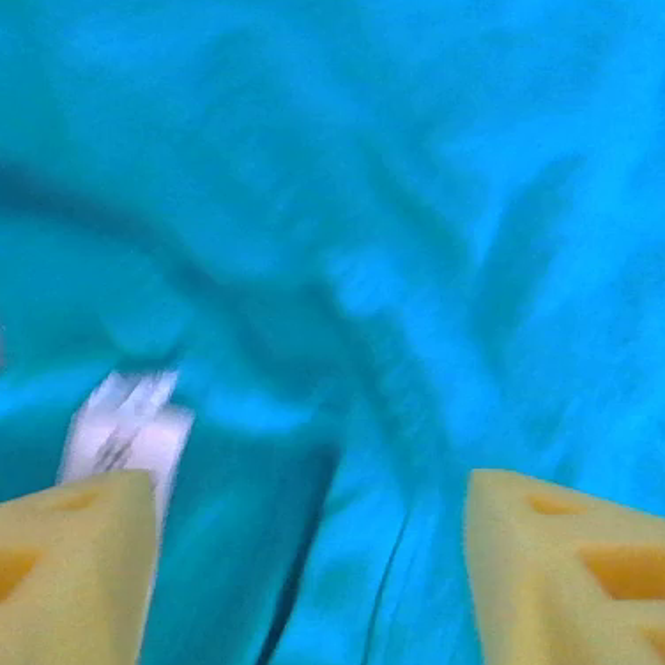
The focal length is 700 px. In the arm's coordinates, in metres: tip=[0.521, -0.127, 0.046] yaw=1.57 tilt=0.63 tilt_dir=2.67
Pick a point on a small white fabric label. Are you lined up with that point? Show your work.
Small white fabric label: pixel (128, 425)
Spot straight below the gripper: (277, 483)
Error right in the picture ≈ -0.022 m
Error up in the picture ≈ 0.010 m
Picture right, in the arm's axes = (cos(yaw), sin(yaw)) = (cos(1.57), sin(1.57)) = (0.001, 1.000)
Picture up, in the arm's axes = (-sin(yaw), cos(yaw)) = (-1.000, 0.001)
Move = error right × picture right + error up × picture up = -0.022 × (0.001, 1.000) + 0.010 × (-1.000, 0.001) = (-0.010, -0.022) m
Target = tip + move = (0.521, -0.127) + (-0.010, -0.022) = (0.511, -0.149) m
Length of the move = √((-0.010)² + (-0.022)²) = 0.024 m
Lined up (within 0.02 m)? 0.024 ≥ 0.02, so no
